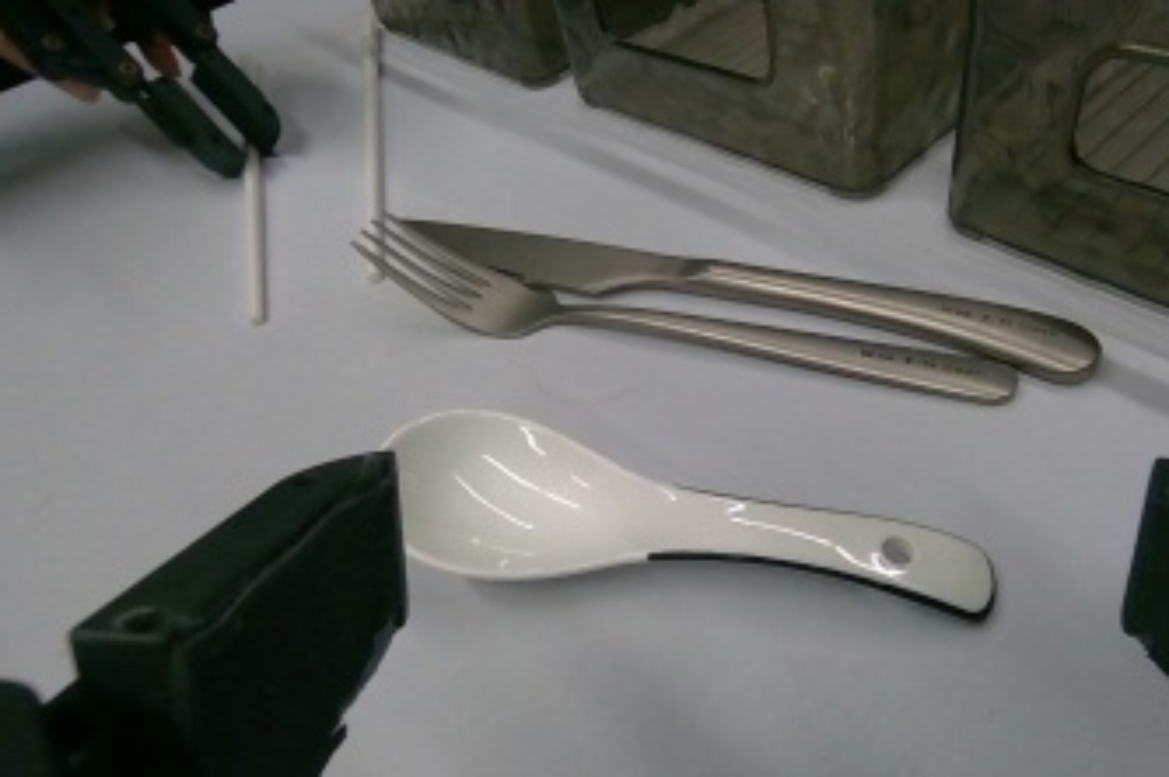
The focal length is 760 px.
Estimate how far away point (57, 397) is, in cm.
24.9
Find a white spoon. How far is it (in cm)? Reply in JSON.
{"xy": [523, 509], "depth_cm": 17.6}
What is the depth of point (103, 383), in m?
0.249
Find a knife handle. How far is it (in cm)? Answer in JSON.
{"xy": [1023, 337], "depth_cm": 18.8}
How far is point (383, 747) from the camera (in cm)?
15.1
